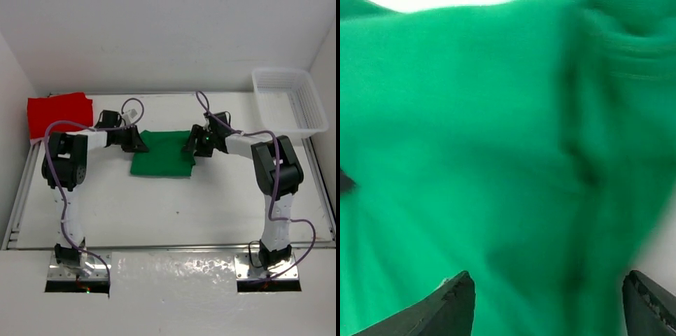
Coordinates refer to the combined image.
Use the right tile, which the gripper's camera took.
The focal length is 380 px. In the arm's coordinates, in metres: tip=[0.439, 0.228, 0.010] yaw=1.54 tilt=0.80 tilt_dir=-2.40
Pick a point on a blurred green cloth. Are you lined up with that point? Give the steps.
Blurred green cloth: at (480, 150)
Where the gripper would land, going straight down: (563, 270)
Gap right in the picture ≈ -0.041 m
Gap up in the picture ≈ 0.047 m
Picture right, in the arm's axes = (cos(yaw), sin(yaw)) = (cos(1.54), sin(1.54)) = (0.031, 1.000)
Picture up, in the arm's axes = (-sin(yaw), cos(yaw)) = (-1.000, 0.031)
Move = gap right · picture right + gap up · picture up = -0.041 · (0.031, 1.000) + 0.047 · (-1.000, 0.031) = (-0.048, -0.040) m
Target = tip + move = (0.439, 0.228) + (-0.048, -0.040) = (0.391, 0.188) m
Length of the move = √((-0.048)² + (-0.040)²) = 0.062 m
Lined up (within 0.02 m)? 0.062 ≥ 0.02, so no
